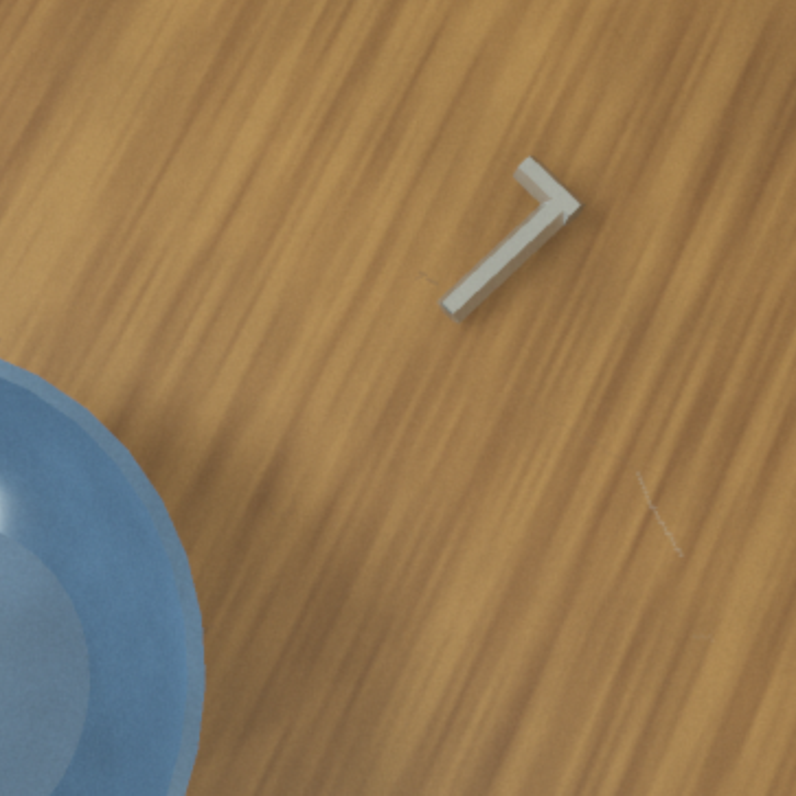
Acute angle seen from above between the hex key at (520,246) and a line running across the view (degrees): 43 deg
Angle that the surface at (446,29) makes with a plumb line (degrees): 90 deg
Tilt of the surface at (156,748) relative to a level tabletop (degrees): 55 deg
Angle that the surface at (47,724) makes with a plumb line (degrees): 90 deg
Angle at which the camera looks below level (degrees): 77 deg
